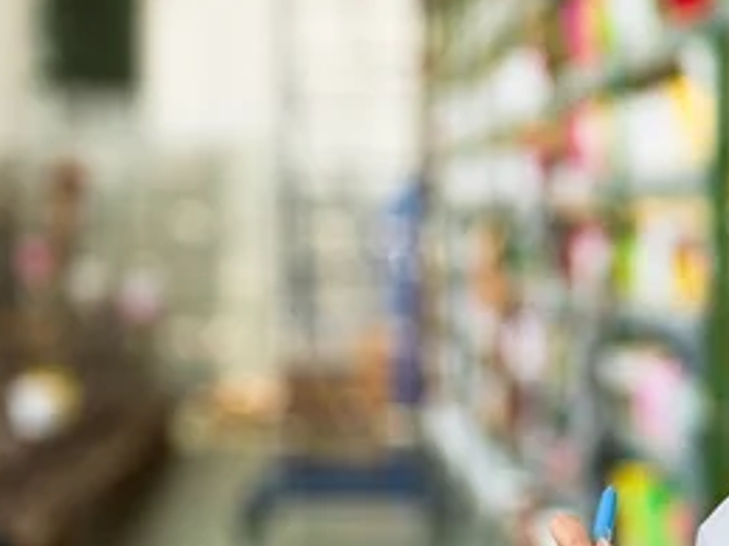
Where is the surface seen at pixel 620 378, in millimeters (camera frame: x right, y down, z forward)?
(797, 329, 8092)

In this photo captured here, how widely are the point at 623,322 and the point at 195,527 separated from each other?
5.42 meters

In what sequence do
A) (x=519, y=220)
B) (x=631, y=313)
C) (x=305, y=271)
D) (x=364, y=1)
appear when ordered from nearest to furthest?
(x=631, y=313) → (x=519, y=220) → (x=305, y=271) → (x=364, y=1)

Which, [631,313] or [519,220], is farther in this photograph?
[519,220]

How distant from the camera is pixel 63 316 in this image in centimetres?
1552

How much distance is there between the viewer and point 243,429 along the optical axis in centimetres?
1882

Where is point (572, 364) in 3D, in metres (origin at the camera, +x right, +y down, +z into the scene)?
(0.73, 0.32, 9.08)

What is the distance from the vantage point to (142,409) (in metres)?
16.7

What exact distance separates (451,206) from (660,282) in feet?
27.5

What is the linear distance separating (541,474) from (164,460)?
25.0ft

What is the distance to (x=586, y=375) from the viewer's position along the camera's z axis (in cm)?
821

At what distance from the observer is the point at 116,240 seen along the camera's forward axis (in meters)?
19.6

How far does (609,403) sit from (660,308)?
1149 mm

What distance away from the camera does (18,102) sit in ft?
63.8

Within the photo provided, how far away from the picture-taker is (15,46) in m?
19.5

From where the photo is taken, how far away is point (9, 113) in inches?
765

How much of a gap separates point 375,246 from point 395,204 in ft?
5.84

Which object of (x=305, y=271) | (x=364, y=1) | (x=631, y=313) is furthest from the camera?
(x=364, y=1)

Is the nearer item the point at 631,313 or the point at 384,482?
the point at 631,313

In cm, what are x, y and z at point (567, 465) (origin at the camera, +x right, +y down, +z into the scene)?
(70, 66, 895)

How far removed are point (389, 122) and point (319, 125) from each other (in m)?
1.23

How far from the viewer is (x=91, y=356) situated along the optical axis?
15.5m

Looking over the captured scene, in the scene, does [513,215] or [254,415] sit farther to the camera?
[254,415]
